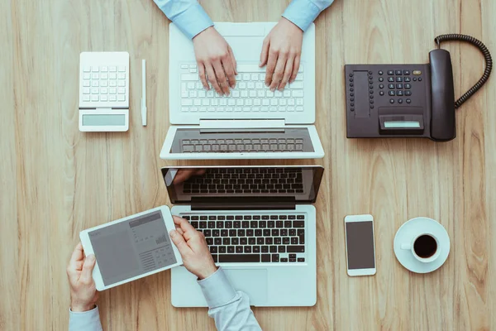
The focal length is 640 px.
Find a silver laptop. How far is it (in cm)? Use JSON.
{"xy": [243, 107], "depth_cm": 142.9}
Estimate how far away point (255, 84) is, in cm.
143.5
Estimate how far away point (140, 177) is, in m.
1.459
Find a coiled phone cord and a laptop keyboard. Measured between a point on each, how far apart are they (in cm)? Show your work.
Coiled phone cord: pixel (485, 56), depth ≈ 144.4 cm
Laptop keyboard: pixel (252, 237), depth ≈ 143.8 cm
Offset across the image ≈ 66.1 cm
Depth offset = 144.4 − 143.8 = 0.6 cm
Distance = √(offset across the image² + depth offset²) = √(66.1² + 0.6²) = 66.1 cm
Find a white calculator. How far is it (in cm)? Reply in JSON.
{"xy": [103, 91], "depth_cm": 143.2}
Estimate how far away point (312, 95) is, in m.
1.437
